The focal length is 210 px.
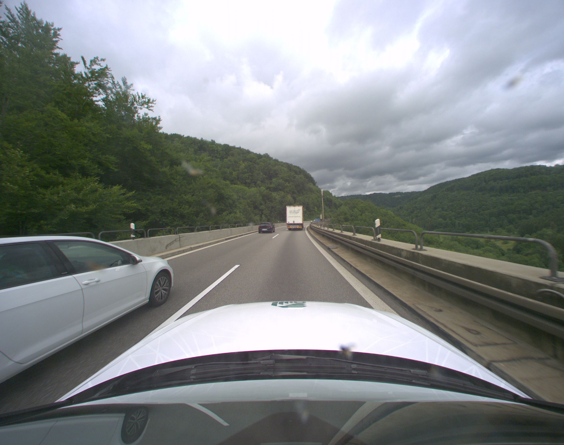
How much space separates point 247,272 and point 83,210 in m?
7.42

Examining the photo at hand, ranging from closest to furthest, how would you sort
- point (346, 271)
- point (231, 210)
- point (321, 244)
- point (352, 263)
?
1. point (346, 271)
2. point (352, 263)
3. point (321, 244)
4. point (231, 210)

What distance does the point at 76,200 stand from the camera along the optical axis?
350 inches

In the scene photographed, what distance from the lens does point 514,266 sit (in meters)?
2.64

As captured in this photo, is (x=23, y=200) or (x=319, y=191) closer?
(x=23, y=200)

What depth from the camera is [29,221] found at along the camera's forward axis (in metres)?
9.45

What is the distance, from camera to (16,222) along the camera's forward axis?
10.1 metres

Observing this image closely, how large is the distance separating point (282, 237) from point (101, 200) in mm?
13341

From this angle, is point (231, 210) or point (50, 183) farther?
point (231, 210)

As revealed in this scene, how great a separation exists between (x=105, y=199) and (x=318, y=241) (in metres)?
12.5

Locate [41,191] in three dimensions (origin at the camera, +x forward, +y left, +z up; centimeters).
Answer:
(812, 940, 114)

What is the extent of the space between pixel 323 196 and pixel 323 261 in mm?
13321

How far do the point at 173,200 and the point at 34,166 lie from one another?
1016 centimetres

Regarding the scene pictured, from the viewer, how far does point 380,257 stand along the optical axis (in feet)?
18.9

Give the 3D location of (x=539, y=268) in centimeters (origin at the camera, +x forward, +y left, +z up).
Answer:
(246, -296, -54)

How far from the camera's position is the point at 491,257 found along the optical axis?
3172 millimetres

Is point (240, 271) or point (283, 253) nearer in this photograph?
point (240, 271)

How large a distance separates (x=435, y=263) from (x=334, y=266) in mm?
3492

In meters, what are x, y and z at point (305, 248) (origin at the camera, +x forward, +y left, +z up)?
(11.89, -1.10, -1.49)

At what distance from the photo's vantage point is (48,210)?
8.24 meters

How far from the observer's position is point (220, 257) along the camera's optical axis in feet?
29.7

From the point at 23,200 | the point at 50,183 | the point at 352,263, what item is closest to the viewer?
the point at 352,263

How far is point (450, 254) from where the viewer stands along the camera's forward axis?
361cm
